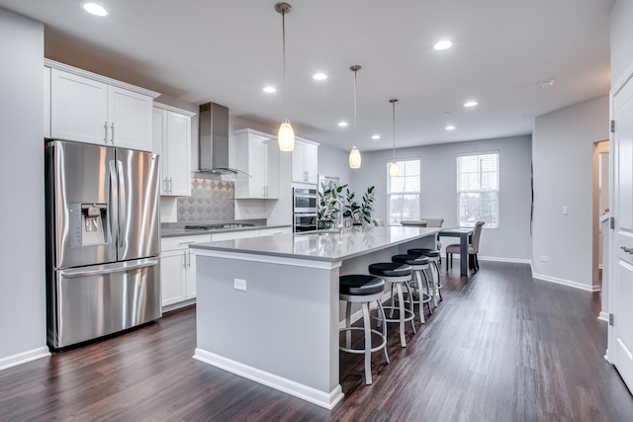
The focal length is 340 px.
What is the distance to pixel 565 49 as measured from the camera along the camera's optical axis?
316 centimetres

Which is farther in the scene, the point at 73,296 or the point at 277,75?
the point at 277,75

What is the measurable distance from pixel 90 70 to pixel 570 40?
472cm

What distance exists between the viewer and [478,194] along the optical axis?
7543 millimetres

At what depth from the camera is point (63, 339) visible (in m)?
2.83

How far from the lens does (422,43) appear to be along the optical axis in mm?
3025

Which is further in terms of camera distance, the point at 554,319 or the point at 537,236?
the point at 537,236

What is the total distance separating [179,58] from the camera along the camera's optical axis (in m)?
3.33

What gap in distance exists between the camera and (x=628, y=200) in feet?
7.35

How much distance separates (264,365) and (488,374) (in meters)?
1.61

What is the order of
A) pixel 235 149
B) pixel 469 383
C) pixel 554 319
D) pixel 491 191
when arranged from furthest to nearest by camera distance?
pixel 491 191 → pixel 235 149 → pixel 554 319 → pixel 469 383

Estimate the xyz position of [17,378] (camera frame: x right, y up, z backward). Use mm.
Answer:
(-2131, -1191, -2391)

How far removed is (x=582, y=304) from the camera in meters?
4.09

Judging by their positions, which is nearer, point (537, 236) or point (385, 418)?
point (385, 418)

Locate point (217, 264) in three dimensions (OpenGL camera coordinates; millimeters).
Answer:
(-765, -411, -2584)

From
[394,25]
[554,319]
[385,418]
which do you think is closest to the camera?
[385,418]

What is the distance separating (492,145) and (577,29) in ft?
16.0

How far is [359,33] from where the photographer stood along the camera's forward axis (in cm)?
284

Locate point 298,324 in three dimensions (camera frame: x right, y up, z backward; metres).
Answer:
(-0.12, -0.74, -2.18)

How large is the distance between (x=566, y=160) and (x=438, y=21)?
373 cm

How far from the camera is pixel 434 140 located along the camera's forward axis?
7551 mm

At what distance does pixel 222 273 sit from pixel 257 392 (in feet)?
2.85

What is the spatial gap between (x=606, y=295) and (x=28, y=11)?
5.66 m
